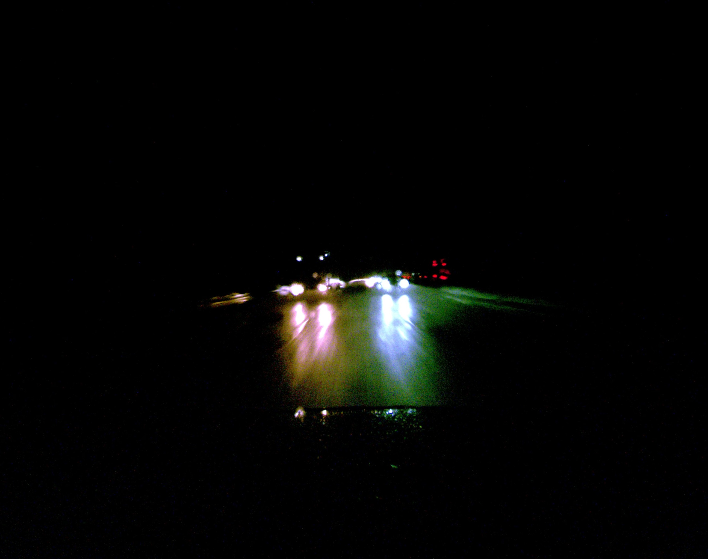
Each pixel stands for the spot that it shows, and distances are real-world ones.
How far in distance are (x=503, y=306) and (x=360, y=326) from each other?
279 inches

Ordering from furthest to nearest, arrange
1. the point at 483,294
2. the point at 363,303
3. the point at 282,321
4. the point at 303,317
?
the point at 363,303
the point at 483,294
the point at 303,317
the point at 282,321

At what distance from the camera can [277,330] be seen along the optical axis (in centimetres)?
846

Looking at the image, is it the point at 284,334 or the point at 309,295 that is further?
the point at 309,295

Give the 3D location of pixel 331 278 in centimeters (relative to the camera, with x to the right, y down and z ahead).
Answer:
(-232, -33, 2410)

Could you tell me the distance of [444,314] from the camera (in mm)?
10639

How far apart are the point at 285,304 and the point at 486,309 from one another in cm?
1284

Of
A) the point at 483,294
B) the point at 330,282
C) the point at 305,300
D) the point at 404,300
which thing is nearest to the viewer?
the point at 483,294

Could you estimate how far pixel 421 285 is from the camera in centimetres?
2685

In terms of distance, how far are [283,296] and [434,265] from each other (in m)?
46.5

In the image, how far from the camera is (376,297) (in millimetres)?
21215

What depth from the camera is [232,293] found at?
67.2 feet

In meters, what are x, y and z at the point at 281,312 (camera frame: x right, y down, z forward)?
(-3.88, 1.61, 13.12)

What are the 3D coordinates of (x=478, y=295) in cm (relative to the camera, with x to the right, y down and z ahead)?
(690, 73, 1390)

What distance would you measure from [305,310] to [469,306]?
8.96 meters

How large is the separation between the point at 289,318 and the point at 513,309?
9596 mm

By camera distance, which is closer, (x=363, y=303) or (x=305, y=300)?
(x=363, y=303)

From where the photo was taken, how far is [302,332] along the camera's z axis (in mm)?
8078

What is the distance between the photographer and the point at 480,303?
13.3 m

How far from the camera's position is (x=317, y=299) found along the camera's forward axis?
21696mm

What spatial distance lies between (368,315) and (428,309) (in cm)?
325

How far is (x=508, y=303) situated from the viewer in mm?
10971

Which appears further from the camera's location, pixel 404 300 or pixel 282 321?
pixel 404 300
